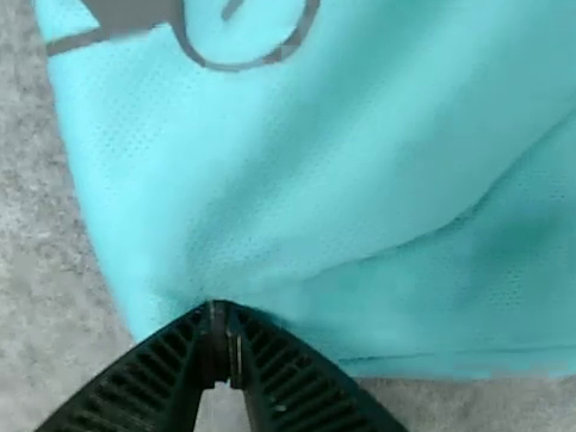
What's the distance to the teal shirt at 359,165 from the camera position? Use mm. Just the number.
122

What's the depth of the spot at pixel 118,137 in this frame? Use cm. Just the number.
11.8

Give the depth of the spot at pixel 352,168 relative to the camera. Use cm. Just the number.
12.3

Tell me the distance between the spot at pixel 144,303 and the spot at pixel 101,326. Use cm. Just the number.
1.8

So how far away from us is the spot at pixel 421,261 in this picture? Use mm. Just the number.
134

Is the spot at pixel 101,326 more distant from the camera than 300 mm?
no

